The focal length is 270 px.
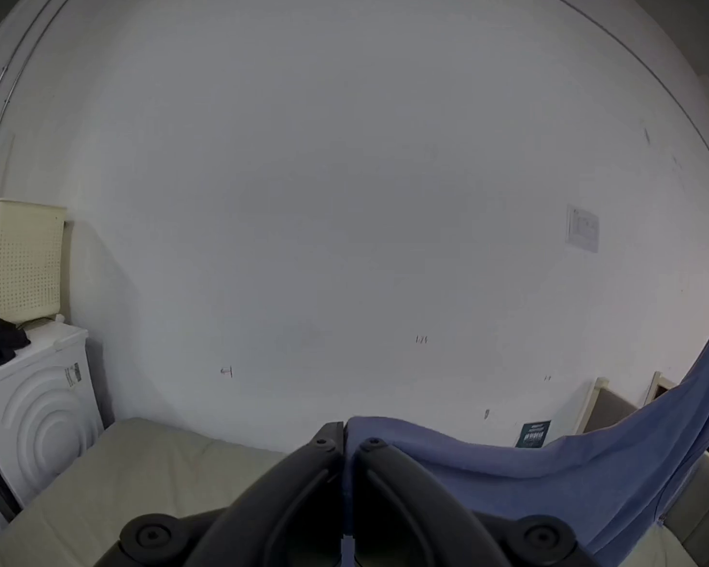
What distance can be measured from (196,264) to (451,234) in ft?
2.742

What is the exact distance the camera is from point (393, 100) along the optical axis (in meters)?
0.793

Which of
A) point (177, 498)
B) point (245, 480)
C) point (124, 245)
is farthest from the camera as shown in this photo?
point (124, 245)

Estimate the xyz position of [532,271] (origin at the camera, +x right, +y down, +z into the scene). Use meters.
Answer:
(0.644, -0.055, 0.864)

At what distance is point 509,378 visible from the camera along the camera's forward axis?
896 millimetres

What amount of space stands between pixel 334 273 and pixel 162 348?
0.691 meters

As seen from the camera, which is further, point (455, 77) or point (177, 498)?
point (455, 77)

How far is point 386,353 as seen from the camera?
2.819ft

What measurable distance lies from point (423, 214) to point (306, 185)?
372 millimetres

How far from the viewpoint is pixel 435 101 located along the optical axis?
799 millimetres

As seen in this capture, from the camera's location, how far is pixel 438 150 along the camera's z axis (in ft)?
2.673

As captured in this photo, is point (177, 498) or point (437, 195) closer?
point (177, 498)

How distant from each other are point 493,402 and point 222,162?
1293 mm

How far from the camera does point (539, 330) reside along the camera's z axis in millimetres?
886

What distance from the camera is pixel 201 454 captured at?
0.698 m

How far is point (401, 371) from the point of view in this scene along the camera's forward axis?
867 mm

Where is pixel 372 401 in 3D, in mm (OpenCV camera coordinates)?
(64, 399, 871)

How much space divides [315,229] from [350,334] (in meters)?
0.340

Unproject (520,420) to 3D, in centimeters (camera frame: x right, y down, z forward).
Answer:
(70.1, 55.9, 91.9)

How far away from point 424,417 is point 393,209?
28.47 inches

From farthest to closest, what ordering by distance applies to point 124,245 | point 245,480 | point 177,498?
point 124,245
point 245,480
point 177,498

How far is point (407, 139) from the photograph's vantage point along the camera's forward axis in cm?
80.7

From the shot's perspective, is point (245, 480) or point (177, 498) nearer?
point (177, 498)
